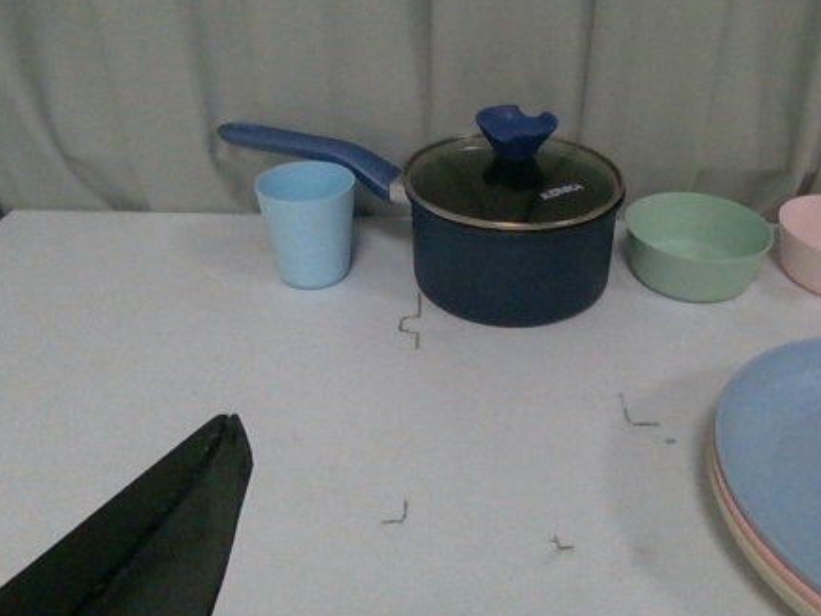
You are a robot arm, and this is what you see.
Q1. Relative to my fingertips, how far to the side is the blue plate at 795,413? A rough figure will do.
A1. 19 cm to the right

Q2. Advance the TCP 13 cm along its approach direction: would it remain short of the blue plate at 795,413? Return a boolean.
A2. True

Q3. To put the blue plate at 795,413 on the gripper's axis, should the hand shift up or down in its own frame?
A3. Down

